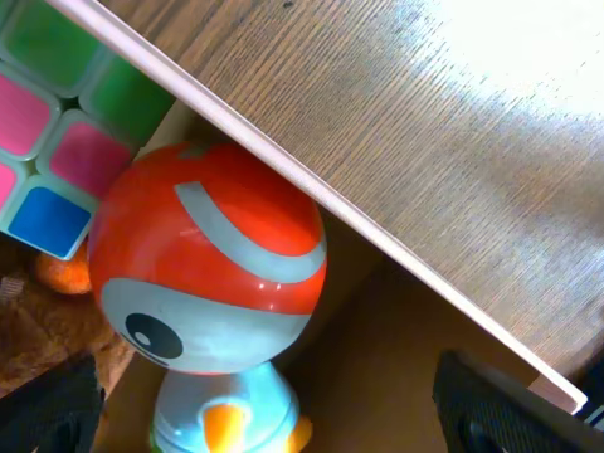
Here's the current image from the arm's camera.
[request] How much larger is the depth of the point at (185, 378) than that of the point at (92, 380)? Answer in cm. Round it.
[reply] 5 centimetres.
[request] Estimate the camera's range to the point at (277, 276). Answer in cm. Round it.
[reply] 8 centimetres.
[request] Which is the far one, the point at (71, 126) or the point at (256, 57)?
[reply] The point at (256, 57).
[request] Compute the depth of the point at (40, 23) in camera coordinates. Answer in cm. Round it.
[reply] 8 centimetres.
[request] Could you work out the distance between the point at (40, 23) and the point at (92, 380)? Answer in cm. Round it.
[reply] 8 centimetres.
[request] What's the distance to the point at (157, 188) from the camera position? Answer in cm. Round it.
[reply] 8 centimetres.
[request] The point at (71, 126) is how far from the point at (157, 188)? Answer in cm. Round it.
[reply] 3 centimetres.
